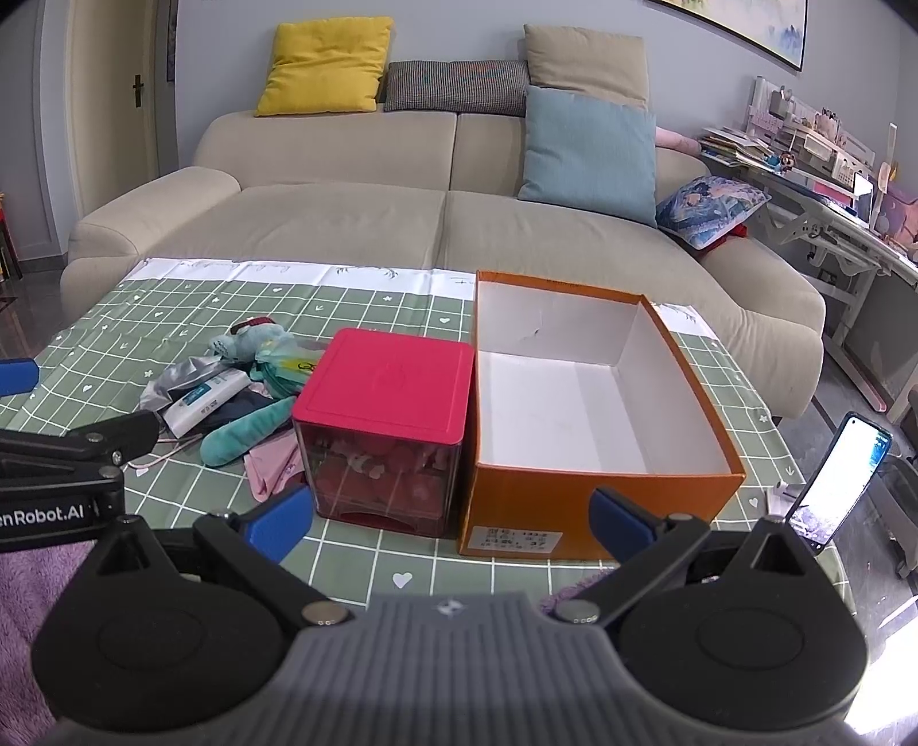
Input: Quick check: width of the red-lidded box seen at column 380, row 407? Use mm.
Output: About 112 millimeters
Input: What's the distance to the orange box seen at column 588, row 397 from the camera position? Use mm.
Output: About 491 millimeters
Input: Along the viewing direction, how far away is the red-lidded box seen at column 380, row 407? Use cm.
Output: About 28.3 centimeters
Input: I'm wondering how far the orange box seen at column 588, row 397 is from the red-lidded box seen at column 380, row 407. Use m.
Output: About 0.293 meters
